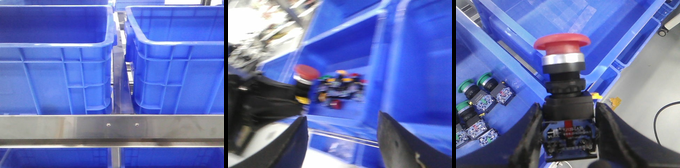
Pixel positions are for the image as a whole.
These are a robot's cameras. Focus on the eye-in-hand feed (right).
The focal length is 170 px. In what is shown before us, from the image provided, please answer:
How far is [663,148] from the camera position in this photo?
0.205 ft

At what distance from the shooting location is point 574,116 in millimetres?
103

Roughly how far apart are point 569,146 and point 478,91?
31.6 centimetres

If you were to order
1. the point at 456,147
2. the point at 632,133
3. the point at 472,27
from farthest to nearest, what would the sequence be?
the point at 456,147 → the point at 472,27 → the point at 632,133

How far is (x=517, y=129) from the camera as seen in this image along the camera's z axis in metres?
0.080

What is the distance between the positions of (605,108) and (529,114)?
4.4cm

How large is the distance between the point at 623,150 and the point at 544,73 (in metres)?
0.064

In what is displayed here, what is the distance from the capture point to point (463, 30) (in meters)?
0.295

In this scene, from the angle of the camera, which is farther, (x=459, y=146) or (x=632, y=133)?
(x=459, y=146)

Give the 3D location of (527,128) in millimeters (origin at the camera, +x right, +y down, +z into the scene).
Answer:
(-19, 24, 81)

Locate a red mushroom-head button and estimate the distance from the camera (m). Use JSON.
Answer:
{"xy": [562, 74], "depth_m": 0.105}

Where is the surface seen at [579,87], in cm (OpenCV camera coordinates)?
(0.7, 0.7, 10.7)

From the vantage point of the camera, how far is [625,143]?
0.066 meters

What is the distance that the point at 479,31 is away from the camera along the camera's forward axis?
26.9 centimetres

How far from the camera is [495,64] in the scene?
315mm

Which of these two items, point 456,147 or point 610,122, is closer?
point 610,122

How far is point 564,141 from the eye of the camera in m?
0.106

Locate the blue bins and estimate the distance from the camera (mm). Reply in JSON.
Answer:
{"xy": [624, 38], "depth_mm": 342}

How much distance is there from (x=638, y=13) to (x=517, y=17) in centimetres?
36.0
